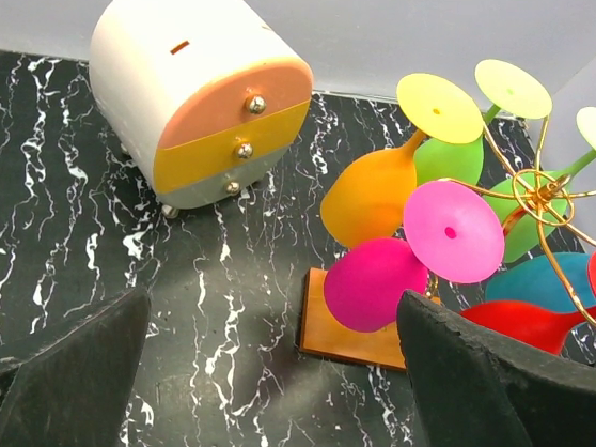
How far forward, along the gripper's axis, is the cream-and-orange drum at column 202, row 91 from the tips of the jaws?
0.294 metres
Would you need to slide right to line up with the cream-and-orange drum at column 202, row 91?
No
